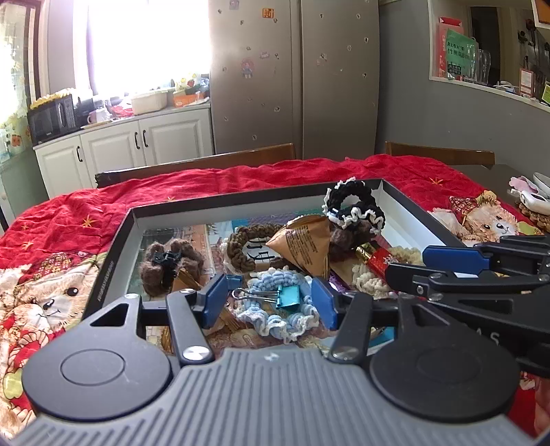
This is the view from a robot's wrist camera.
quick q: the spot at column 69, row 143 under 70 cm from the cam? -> No.
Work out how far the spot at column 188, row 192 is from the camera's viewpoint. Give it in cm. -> 36.7 cm.
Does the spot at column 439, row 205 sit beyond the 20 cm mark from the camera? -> Yes.
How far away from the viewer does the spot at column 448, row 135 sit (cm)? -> 91.7 cm.
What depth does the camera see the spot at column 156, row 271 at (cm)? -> 18.6 cm.
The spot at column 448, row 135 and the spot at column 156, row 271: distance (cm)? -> 122.6 cm.
